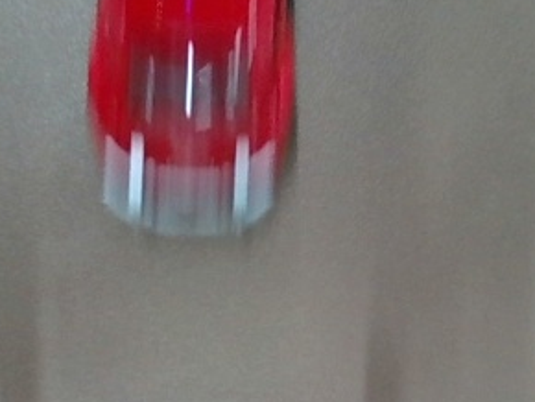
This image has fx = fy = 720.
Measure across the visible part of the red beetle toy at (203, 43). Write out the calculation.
Real size ≈ 4.6 cm
Opposite edges: (93, 41), (292, 45)
Apparent size = sqrt((292 - 93)^2 + (45 - 41)^2) = 199 px
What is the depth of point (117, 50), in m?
0.153
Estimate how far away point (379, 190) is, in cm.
17.4
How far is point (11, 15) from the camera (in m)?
0.167
